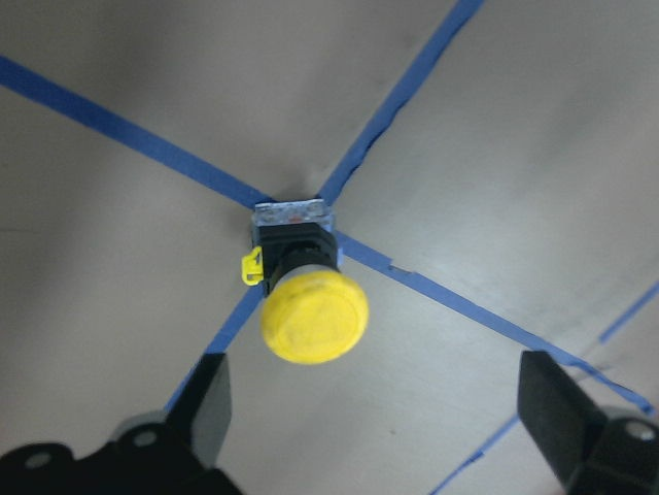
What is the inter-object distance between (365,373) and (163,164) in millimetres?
176

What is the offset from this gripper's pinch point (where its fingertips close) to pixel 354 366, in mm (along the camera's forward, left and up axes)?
(135, 1, -35)

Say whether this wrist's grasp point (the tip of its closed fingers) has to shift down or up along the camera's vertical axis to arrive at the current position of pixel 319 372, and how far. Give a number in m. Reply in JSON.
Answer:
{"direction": "down", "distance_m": 0.038}

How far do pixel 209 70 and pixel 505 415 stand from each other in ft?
1.03

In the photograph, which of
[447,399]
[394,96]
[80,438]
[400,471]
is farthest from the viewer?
[400,471]

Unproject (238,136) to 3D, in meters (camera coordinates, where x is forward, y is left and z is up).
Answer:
(0.203, 0.042, 0.046)

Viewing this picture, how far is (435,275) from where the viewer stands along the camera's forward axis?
0.27m

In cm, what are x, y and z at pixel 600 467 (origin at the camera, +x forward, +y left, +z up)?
(8.2, -4.5, -3.8)

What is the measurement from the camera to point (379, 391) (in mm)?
313

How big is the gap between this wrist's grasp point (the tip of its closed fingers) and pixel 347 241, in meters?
0.10

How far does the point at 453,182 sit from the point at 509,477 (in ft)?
1.00

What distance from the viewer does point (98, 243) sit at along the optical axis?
0.21 metres

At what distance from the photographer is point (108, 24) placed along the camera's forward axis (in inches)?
6.72

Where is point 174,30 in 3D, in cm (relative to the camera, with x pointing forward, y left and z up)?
(17.7, 6.0, 7.9)

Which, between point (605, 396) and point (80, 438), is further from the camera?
point (605, 396)

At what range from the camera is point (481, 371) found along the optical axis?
327mm

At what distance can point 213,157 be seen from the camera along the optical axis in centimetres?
20.5

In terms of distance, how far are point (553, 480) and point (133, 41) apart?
1.556ft

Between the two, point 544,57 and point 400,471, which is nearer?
point 544,57

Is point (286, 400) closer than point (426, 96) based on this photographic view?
No

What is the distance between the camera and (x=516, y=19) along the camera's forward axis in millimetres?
204

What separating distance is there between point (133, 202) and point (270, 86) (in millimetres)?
77

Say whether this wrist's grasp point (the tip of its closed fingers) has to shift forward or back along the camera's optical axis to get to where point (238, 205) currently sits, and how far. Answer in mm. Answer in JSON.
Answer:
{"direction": "forward", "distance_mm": 61}

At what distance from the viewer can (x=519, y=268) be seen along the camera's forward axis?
0.28 meters

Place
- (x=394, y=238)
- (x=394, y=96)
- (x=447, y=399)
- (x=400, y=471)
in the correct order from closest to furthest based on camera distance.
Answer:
(x=394, y=96), (x=394, y=238), (x=447, y=399), (x=400, y=471)

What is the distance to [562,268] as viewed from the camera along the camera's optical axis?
29.2 centimetres

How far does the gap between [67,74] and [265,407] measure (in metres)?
0.21
